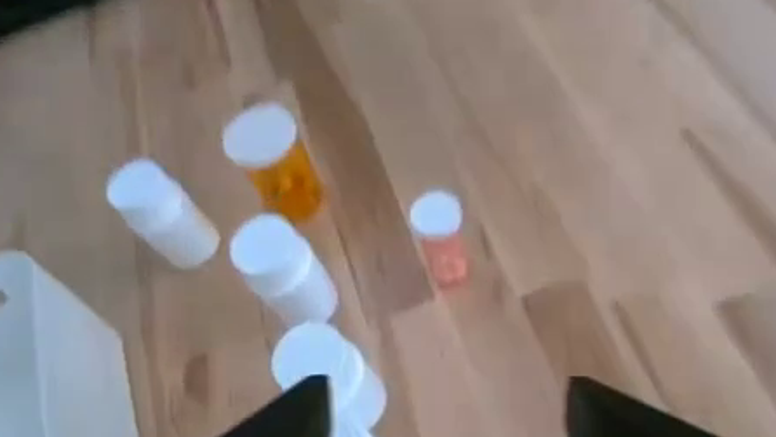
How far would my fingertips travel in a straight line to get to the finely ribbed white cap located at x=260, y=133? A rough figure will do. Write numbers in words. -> Twenty-seven centimetres.
